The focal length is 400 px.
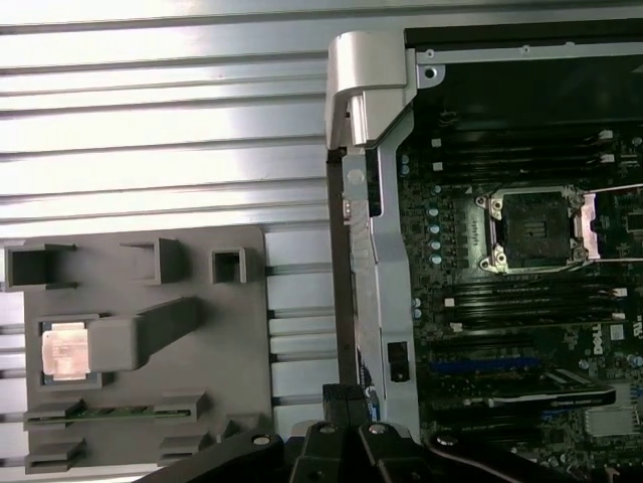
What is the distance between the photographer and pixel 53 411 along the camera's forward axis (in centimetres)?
33.2

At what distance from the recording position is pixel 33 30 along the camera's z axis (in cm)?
37.2

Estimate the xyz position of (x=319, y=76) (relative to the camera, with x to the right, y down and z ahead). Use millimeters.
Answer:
(0, -158, 373)

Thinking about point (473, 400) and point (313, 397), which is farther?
point (313, 397)

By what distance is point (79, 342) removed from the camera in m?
0.343

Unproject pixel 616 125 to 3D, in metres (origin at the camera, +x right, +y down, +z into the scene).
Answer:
(0.265, -0.107, 0.352)

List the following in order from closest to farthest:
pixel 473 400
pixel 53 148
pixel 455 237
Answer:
pixel 473 400, pixel 455 237, pixel 53 148

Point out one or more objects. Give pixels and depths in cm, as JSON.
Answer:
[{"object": "cpu", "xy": [66, 352], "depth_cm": 34.2}, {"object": "grey plastic fixture", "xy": [236, 303], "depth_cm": 36.2}]

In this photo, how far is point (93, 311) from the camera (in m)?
0.358

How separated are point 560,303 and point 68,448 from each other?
0.445m

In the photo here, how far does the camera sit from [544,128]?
349 millimetres

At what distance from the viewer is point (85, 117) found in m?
0.370

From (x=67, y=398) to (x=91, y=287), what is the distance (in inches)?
3.99

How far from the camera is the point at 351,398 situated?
5.71 inches

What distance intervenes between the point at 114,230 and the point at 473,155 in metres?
0.333

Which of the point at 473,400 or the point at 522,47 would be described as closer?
the point at 522,47

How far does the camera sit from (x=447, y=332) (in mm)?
346

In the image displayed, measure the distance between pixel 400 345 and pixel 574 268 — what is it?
23.9 centimetres
